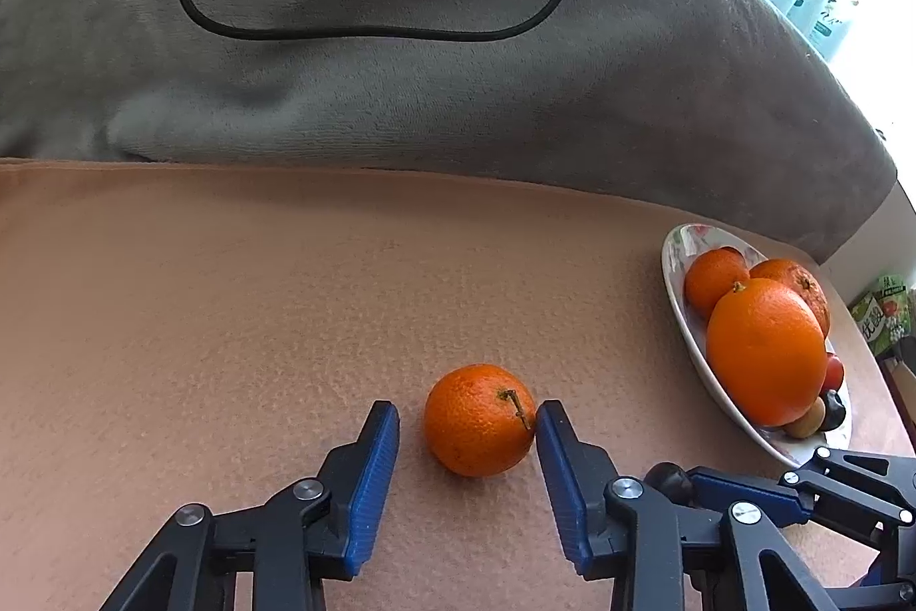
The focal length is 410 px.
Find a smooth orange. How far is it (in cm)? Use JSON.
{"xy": [477, 411], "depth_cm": 11.5}
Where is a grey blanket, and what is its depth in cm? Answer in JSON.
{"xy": [662, 84], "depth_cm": 16.9}
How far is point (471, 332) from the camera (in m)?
0.168
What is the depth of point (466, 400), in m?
0.117
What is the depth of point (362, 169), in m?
0.192
